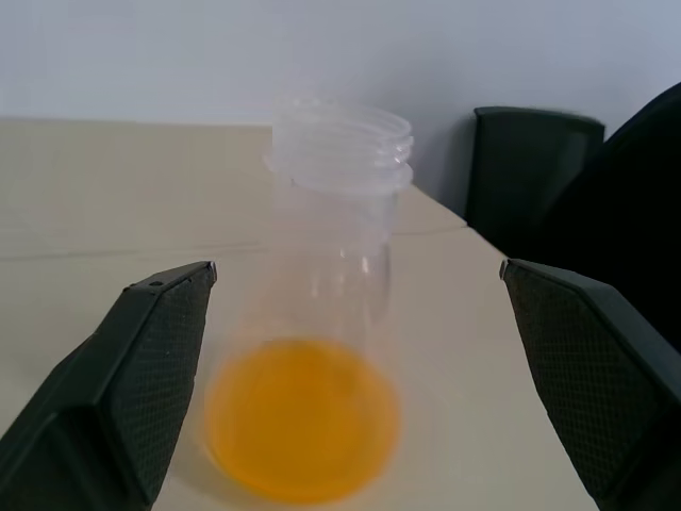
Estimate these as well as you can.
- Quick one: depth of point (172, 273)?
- It's about 0.089 metres away.
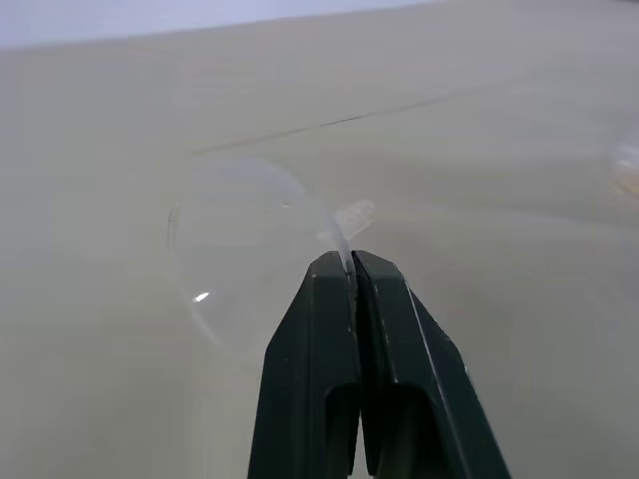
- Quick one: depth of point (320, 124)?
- It's about 0.294 metres away.
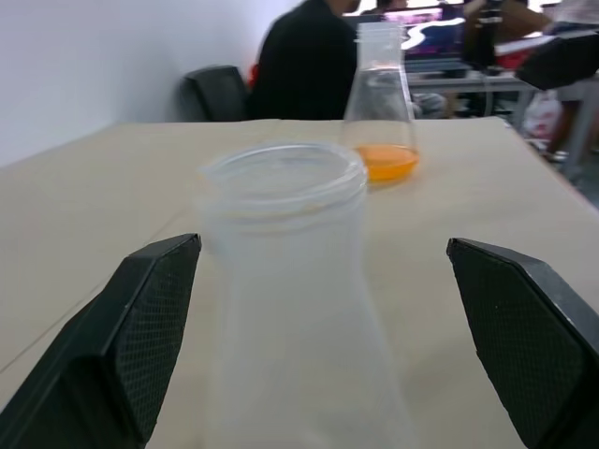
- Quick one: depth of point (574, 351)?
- It's about 0.058 metres away.
